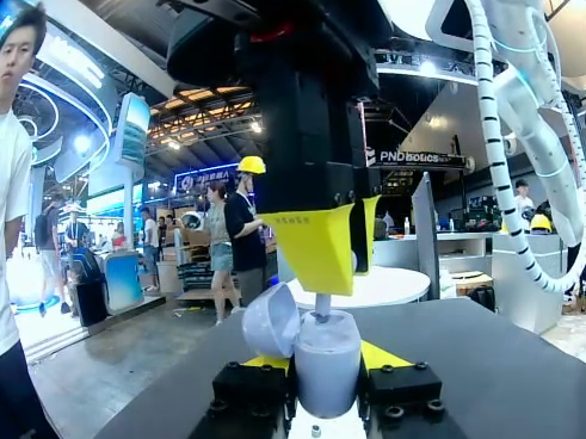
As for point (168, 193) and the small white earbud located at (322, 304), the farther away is point (168, 193).
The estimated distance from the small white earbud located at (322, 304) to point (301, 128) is 6.7 centimetres.
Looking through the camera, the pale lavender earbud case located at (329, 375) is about 7.9 centimetres away.
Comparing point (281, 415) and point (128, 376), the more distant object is point (128, 376).
